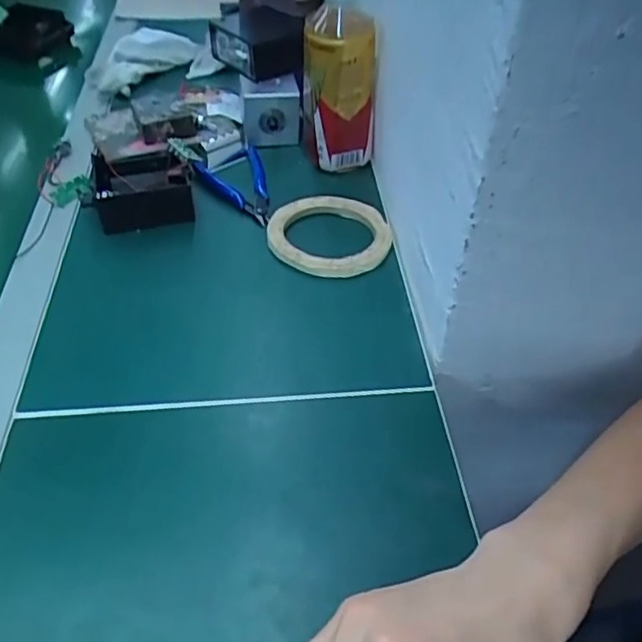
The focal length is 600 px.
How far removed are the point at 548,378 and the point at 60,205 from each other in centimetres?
47.9

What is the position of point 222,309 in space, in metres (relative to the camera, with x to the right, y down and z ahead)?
(-0.083, -0.010, 0.508)

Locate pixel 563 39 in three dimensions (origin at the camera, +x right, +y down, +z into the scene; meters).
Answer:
(0.115, -0.134, 0.284)

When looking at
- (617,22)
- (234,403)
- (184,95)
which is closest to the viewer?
(617,22)

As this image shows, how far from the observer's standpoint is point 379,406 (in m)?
0.435

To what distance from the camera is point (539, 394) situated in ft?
1.639

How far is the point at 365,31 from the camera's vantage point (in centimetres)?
56.6

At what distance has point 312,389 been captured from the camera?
0.442 meters

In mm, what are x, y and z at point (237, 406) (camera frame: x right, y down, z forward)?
(-60, 61, 430)

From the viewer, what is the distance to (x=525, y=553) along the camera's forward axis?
28.6 cm

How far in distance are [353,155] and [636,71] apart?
353mm

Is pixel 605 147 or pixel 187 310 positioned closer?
pixel 605 147

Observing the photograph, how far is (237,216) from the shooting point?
58.5 cm

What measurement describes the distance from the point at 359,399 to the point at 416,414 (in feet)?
0.141

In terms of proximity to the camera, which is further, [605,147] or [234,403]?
[234,403]

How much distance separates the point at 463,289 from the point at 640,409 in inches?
5.64

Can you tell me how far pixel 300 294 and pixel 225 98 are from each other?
34.8 centimetres

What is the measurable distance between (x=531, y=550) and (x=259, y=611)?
0.154 m

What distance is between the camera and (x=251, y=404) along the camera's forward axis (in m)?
0.430

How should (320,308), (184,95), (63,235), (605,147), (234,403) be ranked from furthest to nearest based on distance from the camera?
(184,95), (63,235), (320,308), (234,403), (605,147)

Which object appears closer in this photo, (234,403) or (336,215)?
(234,403)

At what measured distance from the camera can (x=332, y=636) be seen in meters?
0.261

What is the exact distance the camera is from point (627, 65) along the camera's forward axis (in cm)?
29.8
